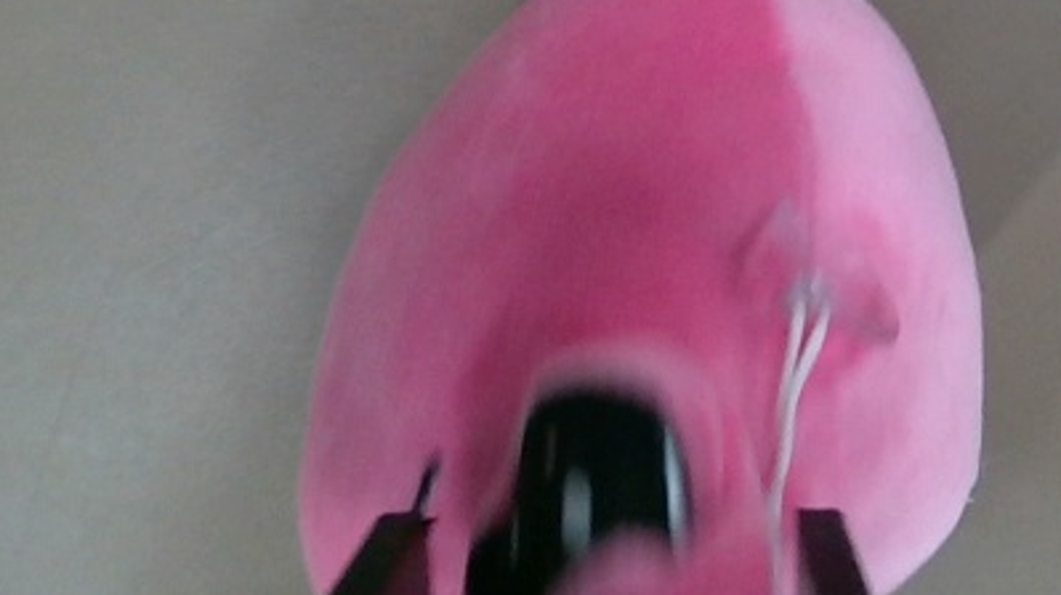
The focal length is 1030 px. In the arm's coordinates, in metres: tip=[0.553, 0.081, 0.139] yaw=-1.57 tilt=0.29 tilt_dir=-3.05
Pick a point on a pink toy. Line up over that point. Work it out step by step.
Pink toy: pixel (658, 285)
Spot straight below the gripper: (611, 556)
Gap right in the image: about 0.009 m
Gap up in the image: about 0.037 m
Image right, in the arm's axes = (cos(yaw), sin(yaw)) = (cos(-1.57), sin(-1.57)) = (0.001, -1.000)
Image up, in the arm's axes = (-sin(yaw), cos(yaw)) = (1.000, 0.001)
Move = gap right * image right + gap up * image up = 0.009 * (0.001, -1.000) + 0.037 * (1.000, 0.001) = (0.037, -0.009) m
Goal = tip + move = (0.553, 0.081) + (0.037, -0.009) = (0.590, 0.072) m
Distance to move = sqrt(0.037^2 + (-0.009)^2) = 0.038 m
Already lined up (within 0.02 m)? 0.038 >= 0.02, so no
